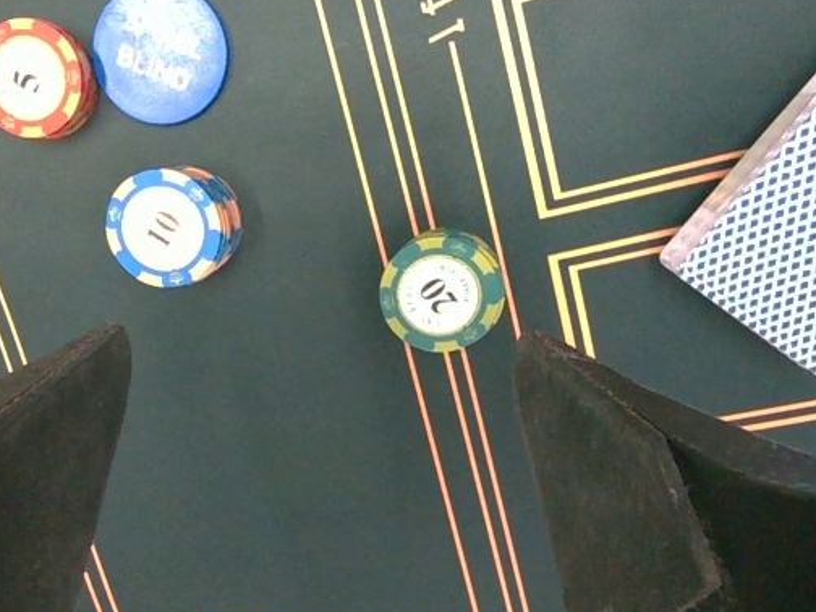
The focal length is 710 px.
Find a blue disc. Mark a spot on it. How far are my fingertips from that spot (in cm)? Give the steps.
Where the fingertips would meet: pixel (319, 347), depth ≈ 14.9 cm
Blue disc: pixel (159, 42), depth ≈ 24.2 cm
Ahead = object depth - fingertip depth = 24.2 - 14.9 = 9.3 cm
Right of the fingertips ≈ -5.7 cm
Down from the fingertips ≈ -9.3 cm
Total distance = √(ahead² + right² + down²) = √(9.3² + (-5.7)² + (-9.3)²) = 14.3 cm
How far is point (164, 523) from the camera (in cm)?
28.9
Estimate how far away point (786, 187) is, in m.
0.202
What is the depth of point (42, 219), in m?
0.267
